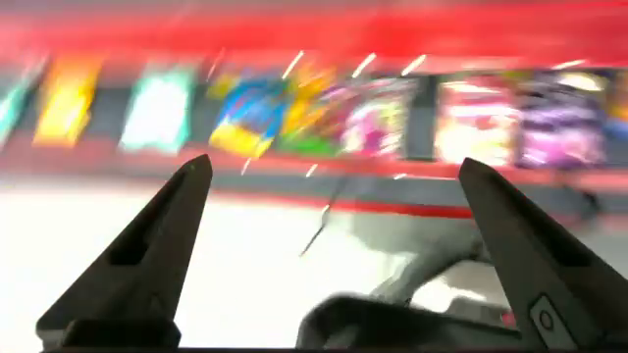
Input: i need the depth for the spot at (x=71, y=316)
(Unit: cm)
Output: Looks like 6.6 centimeters.
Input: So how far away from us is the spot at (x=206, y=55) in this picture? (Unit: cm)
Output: It's about 22.8 centimeters away.
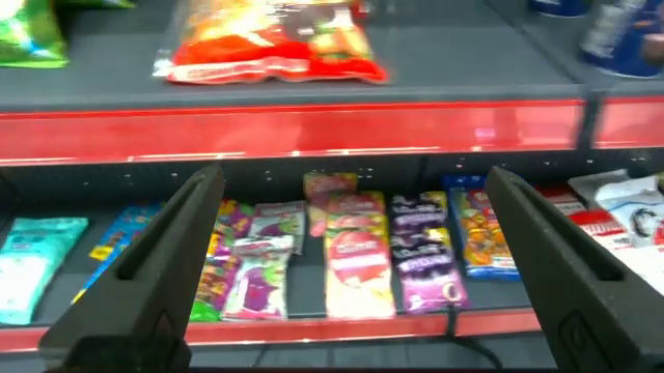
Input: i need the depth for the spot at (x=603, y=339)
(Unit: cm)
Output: Looks like 7.4 centimeters.
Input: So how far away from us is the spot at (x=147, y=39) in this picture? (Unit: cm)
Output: It's about 34.3 centimeters away.
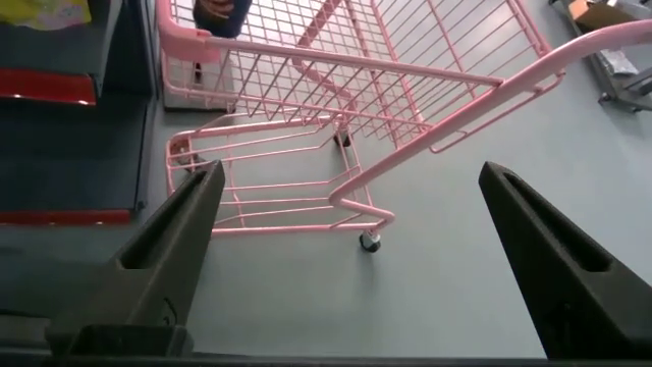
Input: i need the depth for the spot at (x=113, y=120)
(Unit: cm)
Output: Looks like 84.5 centimeters.
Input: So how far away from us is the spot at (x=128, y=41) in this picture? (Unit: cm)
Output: It's about 74.0 centimeters away.
